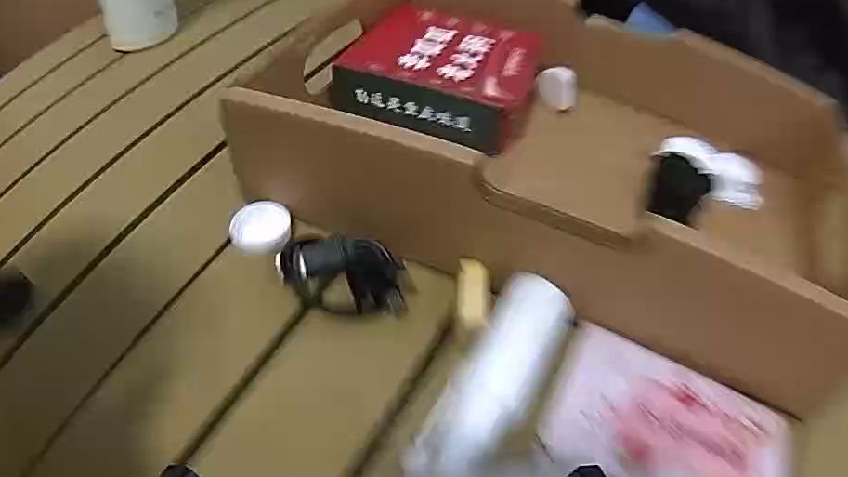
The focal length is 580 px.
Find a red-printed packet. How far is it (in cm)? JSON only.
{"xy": [672, 434], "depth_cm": 19.3}
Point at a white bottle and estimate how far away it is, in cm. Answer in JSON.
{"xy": [501, 378], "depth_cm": 20.6}
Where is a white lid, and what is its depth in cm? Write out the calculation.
Location: (261, 227)
Edge pixels: (228, 228), (292, 228)
Span in the image = 292 − 228 = 64 px
True span ≈ 3.1 cm
Distance = focal length × true span ÷ span in the image = 580 × 3.1 ÷ 64 = 28.1 cm
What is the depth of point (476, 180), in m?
0.209
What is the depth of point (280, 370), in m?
0.230
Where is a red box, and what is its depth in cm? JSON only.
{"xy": [440, 72], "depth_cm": 30.3}
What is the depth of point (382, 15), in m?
0.337
